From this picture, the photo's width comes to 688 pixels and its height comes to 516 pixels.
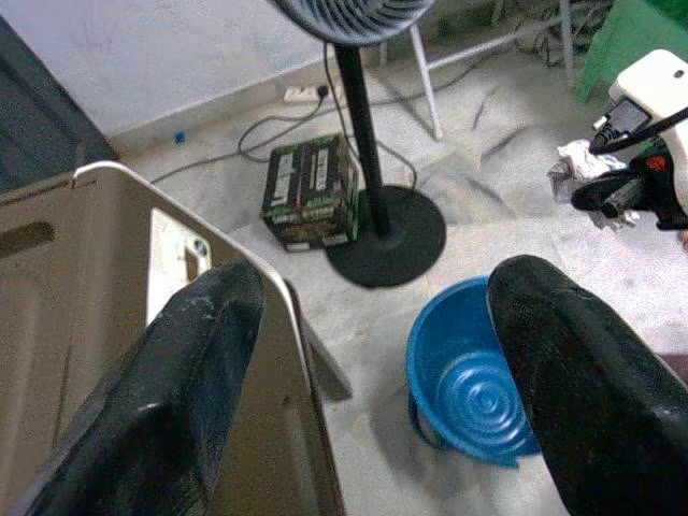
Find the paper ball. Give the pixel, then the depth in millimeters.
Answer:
(576, 170), 328 millimeters

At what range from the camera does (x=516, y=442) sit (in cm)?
74.9

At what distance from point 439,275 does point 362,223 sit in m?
0.219

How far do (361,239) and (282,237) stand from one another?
0.181 m

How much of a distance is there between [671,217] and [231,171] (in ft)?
3.549

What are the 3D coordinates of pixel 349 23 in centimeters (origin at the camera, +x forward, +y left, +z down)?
(49.0, -0.4, -26.7)

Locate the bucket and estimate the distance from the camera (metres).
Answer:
[473, 375], 0.836 metres

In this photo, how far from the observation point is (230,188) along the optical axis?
1180 millimetres

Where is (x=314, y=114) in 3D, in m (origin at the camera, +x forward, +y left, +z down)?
(1.272, 0.093, -0.424)

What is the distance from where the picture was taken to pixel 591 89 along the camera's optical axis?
108.9cm

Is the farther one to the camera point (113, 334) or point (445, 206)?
point (445, 206)

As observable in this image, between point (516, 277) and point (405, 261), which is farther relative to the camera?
point (405, 261)

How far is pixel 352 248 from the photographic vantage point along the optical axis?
39.50 inches

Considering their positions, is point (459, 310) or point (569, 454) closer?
point (569, 454)

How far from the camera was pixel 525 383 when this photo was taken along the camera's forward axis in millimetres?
86

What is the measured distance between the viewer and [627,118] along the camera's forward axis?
274 mm

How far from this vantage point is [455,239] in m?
0.986

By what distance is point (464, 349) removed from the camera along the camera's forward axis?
2.740ft

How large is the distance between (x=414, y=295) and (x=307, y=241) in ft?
0.884
